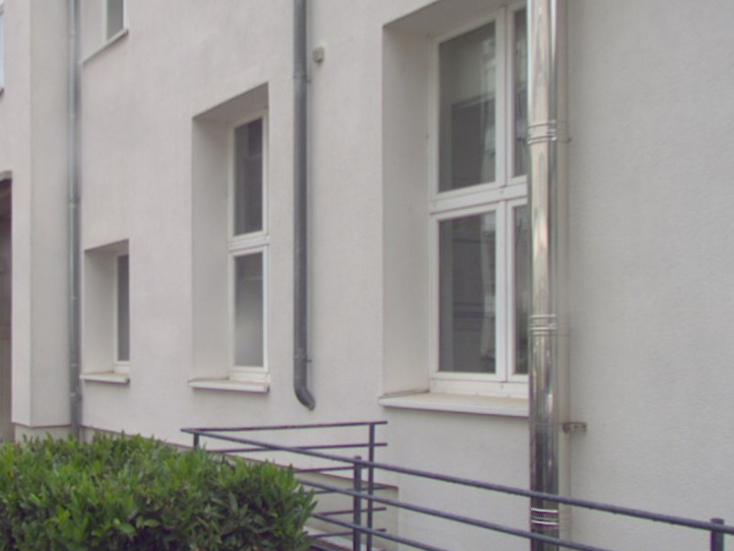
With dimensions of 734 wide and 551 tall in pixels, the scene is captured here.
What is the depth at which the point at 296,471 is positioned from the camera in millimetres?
7494

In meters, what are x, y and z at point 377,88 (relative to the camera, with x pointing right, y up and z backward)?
(0.05, 1.20, -6.76)

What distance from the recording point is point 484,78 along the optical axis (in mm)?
6977

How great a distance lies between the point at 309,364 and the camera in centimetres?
725

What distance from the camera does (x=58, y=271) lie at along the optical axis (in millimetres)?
11191

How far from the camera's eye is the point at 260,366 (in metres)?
8.65

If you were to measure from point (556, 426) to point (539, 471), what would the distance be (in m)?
0.45

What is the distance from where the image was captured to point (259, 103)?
8840 millimetres

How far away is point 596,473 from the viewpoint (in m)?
5.25

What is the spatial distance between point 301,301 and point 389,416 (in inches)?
45.2

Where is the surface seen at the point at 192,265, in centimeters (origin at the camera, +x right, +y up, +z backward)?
(-158, 9, -888)

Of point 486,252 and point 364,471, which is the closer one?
point 364,471

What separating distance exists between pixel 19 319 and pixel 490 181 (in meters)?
6.99

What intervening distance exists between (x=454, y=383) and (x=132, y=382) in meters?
4.48

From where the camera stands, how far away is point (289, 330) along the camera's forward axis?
751cm

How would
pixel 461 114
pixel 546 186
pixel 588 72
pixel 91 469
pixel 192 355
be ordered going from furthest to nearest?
pixel 91 469 → pixel 192 355 → pixel 461 114 → pixel 546 186 → pixel 588 72

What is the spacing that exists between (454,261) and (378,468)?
58.7 inches

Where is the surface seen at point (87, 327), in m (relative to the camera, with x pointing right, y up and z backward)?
(-3.23, -0.57, -11.05)

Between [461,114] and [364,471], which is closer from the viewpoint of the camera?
[364,471]

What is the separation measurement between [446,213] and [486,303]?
1.06m

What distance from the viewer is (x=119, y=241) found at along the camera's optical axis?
11012 mm

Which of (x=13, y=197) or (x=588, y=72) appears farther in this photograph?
(x=13, y=197)

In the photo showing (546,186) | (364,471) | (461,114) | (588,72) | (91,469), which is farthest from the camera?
(91,469)
